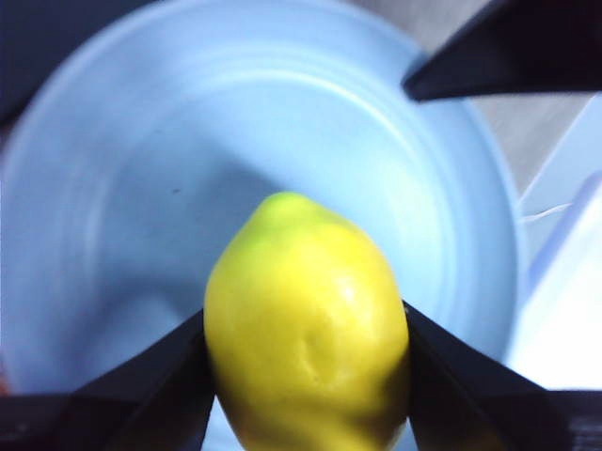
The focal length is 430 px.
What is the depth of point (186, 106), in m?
0.18
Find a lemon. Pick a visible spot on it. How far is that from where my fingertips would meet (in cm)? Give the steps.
Where the fingertips would meet: at (307, 312), depth ≈ 13.3 cm
Lemon: at (306, 329), depth ≈ 9.5 cm
Ahead = object depth - fingertip depth = 9.5 - 13.3 = -3.8 cm
Right of the fingertips ≈ 0.0 cm
Down from the fingertips ≈ -0.4 cm
Total distance = √(ahead² + right² + down²) = √((-3.8)² + 0.0² + (-0.4)²) = 3.8 cm
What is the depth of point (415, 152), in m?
0.20
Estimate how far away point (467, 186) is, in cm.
20.6
